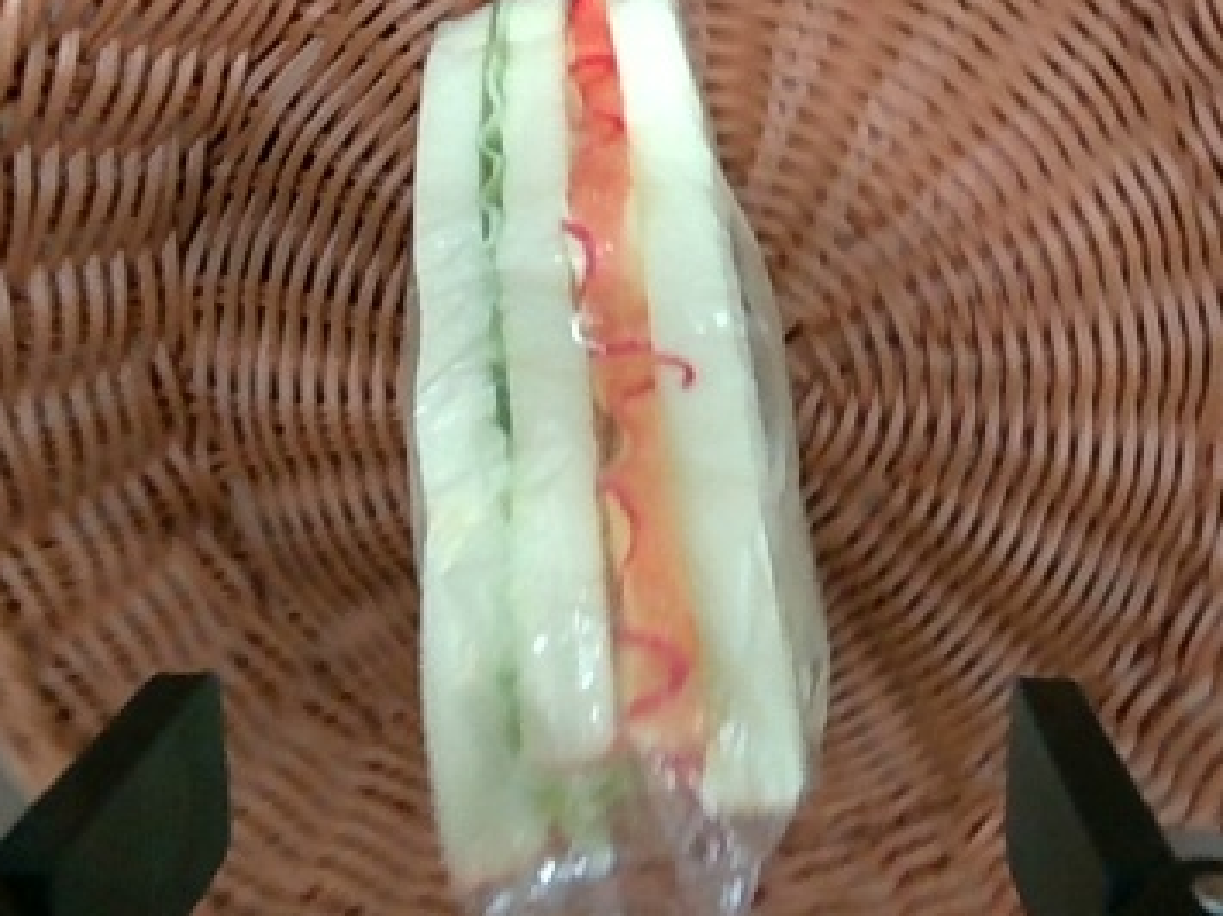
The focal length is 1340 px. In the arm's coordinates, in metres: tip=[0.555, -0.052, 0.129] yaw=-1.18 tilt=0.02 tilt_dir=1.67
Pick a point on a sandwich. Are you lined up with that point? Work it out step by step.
Sandwich: pixel (608, 476)
Going straight down, the gripper lands at: (630, 679)
Gap right in the picture ~ -0.004 m
Gap up in the picture ~ 0.021 m
Picture right, in the arm's axes = (cos(yaw), sin(yaw)) = (cos(-1.18), sin(-1.18)) = (0.381, -0.925)
Picture up, in the arm's axes = (-sin(yaw), cos(yaw)) = (0.925, 0.381)
Move = gap right * picture right + gap up * picture up = -0.004 * (0.381, -0.925) + 0.021 * (0.925, 0.381) = (0.018, 0.012) m
Target = tip + move = (0.555, -0.052) + (0.018, 0.012) = (0.573, -0.040) m
Distance to move = sqrt(0.018**2 + 0.012**2) = 0.022 m
Lined up (within 0.02 m)? 0.022 >= 0.02, so no
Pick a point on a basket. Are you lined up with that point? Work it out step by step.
Basket: pixel (1166, 294)
Going straight down, the gripper lands at: (630, 679)
Gap right in the picture ~ 0.101 m
Gap up in the picture ~ 0.029 m
Picture right, in the arm's axes = (cos(yaw), sin(yaw)) = (cos(-1.18), sin(-1.18)) = (0.381, -0.925)
Picture up, in the arm's axes = (-sin(yaw), cos(yaw)) = (0.925, 0.381)
Move = gap right * picture right + gap up * picture up = 0.101 * (0.381, -0.925) + 0.029 * (0.925, 0.381) = (0.065, -0.082) m
Target = tip + move = (0.555, -0.052) + (0.065, -0.082) = (0.620, -0.134) m
Distance to move = sqrt(0.065**2 + (-0.082)**2) = 0.105 m
Lined up (within 0.02 m)? 0.105 >= 0.02, so no
